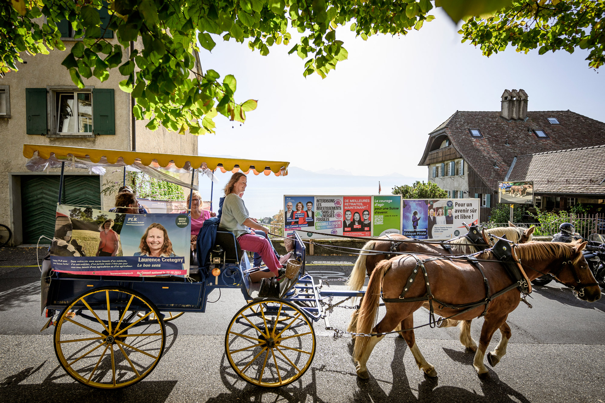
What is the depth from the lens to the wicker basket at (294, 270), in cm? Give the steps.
Opposite edges: (292, 258), (292, 279)
Actual size parallel to the image plane: about 22.5 cm
Size in pixels = 279 - 258 = 21 px
Focal length: about 290 px
Depth = focal length * actual size / size in pixels = 290 * 22.5 / 21 = 310.7 cm
